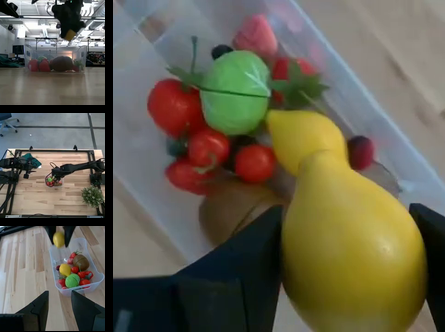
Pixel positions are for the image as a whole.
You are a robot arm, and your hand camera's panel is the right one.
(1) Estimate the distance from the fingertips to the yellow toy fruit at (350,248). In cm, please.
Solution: 3.3 cm
